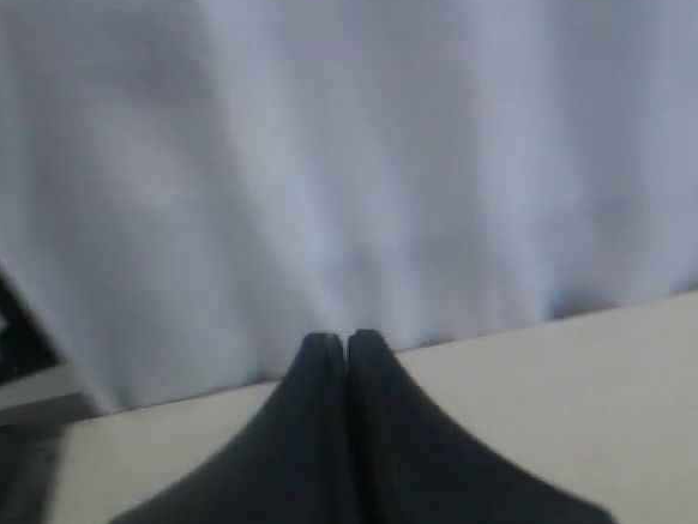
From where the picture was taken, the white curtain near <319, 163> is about 41 centimeters away.
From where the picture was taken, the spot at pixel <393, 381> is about 9 centimeters away.
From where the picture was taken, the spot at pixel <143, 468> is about 51 centimeters away.
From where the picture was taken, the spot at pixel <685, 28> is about 39 centimeters away.
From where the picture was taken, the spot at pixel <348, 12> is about 35 centimeters away.
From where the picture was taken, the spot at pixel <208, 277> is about 46 centimeters away.
